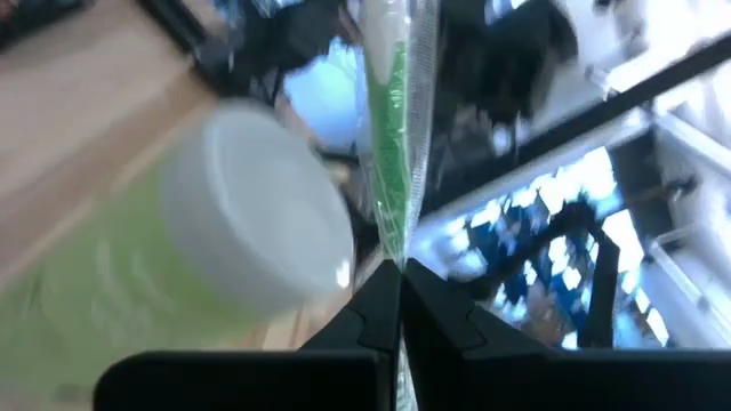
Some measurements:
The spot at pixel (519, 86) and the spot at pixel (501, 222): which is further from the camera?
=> The spot at pixel (501, 222).
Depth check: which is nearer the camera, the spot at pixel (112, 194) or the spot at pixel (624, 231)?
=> The spot at pixel (112, 194).
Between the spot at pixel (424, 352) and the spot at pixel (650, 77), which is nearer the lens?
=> The spot at pixel (424, 352).
